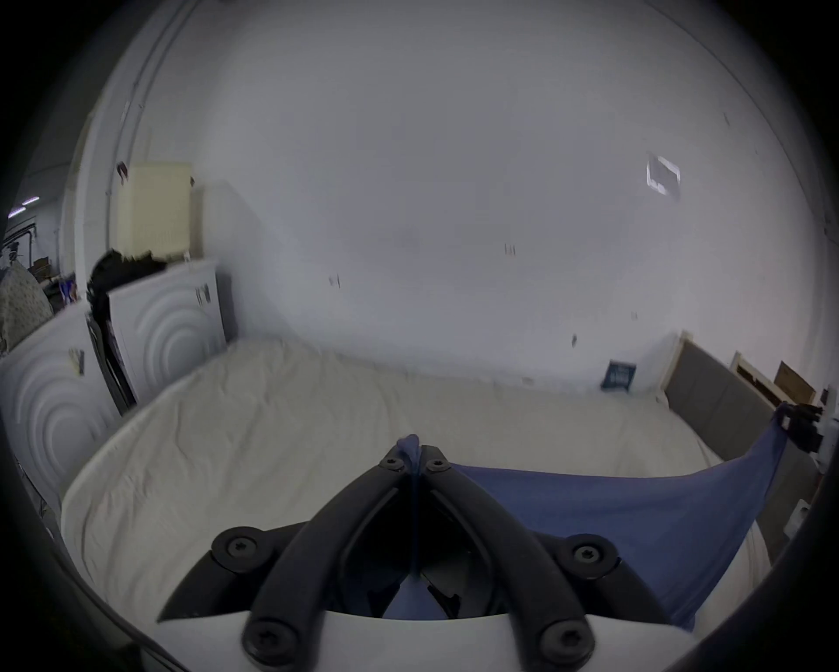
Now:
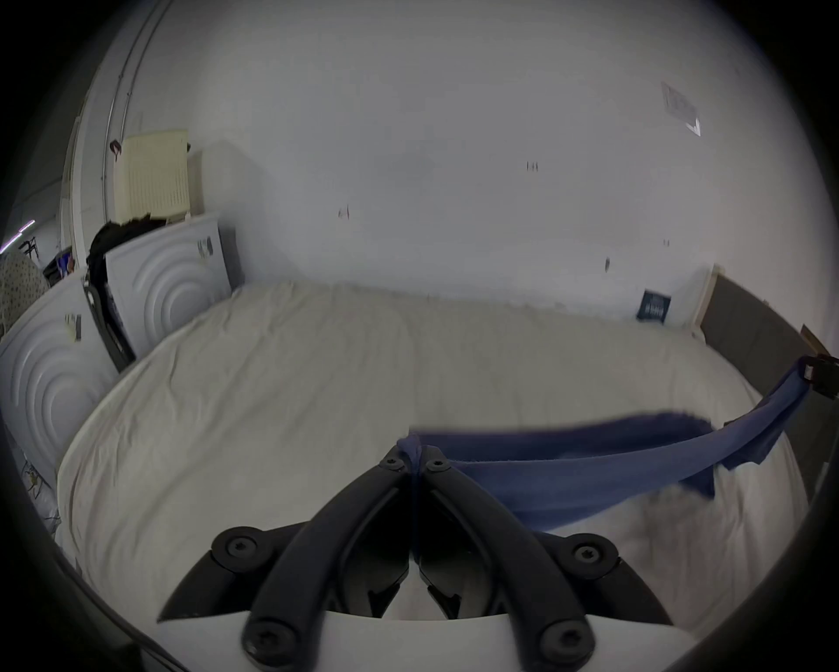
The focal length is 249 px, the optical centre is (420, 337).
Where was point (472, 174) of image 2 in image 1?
[455, 260]
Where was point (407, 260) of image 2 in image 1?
[390, 333]
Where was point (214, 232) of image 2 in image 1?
[212, 280]
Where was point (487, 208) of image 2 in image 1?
[466, 292]
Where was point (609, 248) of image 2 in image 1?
[577, 327]
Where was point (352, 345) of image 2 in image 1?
[340, 424]
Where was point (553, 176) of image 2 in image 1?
[529, 263]
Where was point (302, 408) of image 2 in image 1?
[301, 480]
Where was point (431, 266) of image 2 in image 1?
[411, 340]
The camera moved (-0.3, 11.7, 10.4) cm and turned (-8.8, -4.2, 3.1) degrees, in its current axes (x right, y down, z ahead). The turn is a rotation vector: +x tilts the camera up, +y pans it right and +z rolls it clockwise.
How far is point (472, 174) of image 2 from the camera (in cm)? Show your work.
Match in image 1: (455, 260)
Lens distortion: too large to triangulate
Estimated depth ≈ 67.4 cm
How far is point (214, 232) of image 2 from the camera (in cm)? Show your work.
Match in image 1: (212, 280)
Lens distortion: too large to triangulate
Estimated depth ≈ 77.5 cm
